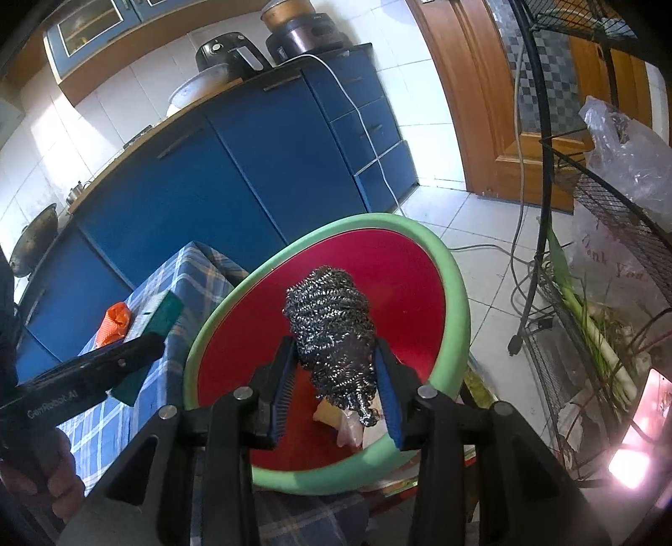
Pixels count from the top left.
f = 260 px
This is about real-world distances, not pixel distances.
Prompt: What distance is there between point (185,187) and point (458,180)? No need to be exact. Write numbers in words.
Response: one thousand one hundred forty millimetres

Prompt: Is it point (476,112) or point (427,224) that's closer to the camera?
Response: point (476,112)

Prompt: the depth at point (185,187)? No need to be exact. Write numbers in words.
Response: five hundred ninety-four millimetres

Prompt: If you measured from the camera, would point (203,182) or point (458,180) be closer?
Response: point (203,182)

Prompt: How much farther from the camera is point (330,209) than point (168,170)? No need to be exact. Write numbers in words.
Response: four hundred eleven millimetres

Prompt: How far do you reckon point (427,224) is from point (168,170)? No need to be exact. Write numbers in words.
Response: nine hundred eighty millimetres

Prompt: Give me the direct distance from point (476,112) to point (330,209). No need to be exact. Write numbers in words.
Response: six hundred ninety-four millimetres

